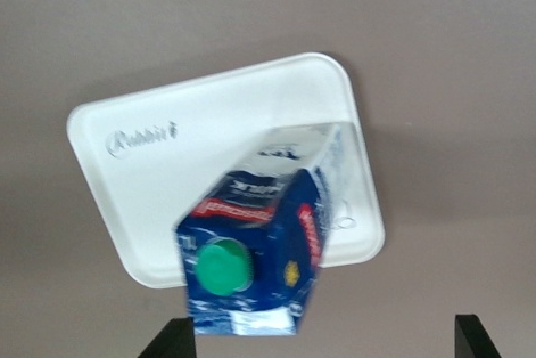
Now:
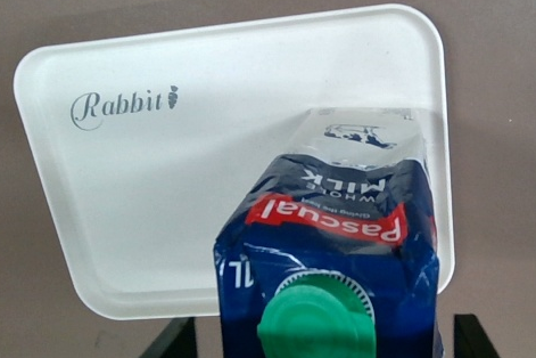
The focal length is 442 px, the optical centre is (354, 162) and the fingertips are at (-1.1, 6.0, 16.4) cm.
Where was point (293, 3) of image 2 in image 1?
[244, 58]
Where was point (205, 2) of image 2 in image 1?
[186, 63]
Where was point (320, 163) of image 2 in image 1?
[248, 175]
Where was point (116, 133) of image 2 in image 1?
[138, 158]
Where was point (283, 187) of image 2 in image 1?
[219, 194]
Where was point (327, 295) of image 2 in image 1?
[221, 248]
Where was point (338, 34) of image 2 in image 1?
[277, 76]
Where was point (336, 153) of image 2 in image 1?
[262, 166]
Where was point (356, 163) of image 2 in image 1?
[273, 173]
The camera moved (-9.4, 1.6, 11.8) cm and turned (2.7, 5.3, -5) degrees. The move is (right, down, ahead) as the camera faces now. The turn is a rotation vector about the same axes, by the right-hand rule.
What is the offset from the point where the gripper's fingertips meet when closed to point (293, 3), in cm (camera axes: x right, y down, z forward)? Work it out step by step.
Match in image 1: (244, 58)
Lens distortion: small
With the camera's turn undone = (244, 58) rotated by (-2.7, -5.3, 5) degrees = (210, 66)
Shift in x = 210 - 293 = -83 px
Pixels from centre = 210 - 354 = -144 px
Depth = (focal length * move right - pixels from centre * move ahead) / shift = (442 * (-9.4) - (-144) * 11.8) / (-83) = (-4154.8 - (-1699.2)) / (-83) = -2455.6 / (-83) = 29.6 cm
Right of the camera = (x - centre x) * depth / focal length = (293 - 354) * 29.6 / 442 = -4.1 cm
Down from the camera = (y - centre y) * depth / focal length = (3 - 162) * 29.6 / 442 = -10.6 cm
From the fingertips = (right, down, depth) - fingertips = (-4.1, -10.6, 29.6) - (-1.1, 6.0, 16.4) = (-3.0, -16.6, 13.2) cm
Would the fingertips close on that exact spot? no
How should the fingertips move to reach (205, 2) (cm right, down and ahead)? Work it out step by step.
Match in image 1: (186, 63)
Lens distortion: small
With the camera's turn undone = (186, 63) rotated by (-2.7, -5.3, 5) degrees = (148, 65)
Shift in y = 65 - 2 = 63 px
Pixels from centre = 65 - 162 = -97 px
Depth = (focal length * move down - pixels from centre * move ahead) / shift = (442 * 1.6 - (-97) * 11.8) / 63 = (707.2 - (-1144.6)) / 63 = 1851.8 / 63 = 29.4 cm
Right of the camera = (x - centre x) * depth / focal length = (205 - 354) * 29.4 / 442 = -9.9 cm
Down from the camera = (y - centre y) * depth / focal length = (2 - 162) * 29.4 / 442 = -10.6 cm
From the fingertips = (right, down, depth) - fingertips = (-9.9, -10.6, 29.4) - (-1.1, 6.0, 16.4) = (-8.8, -16.6, 13.0) cm
Would the fingertips close on that exact spot? no
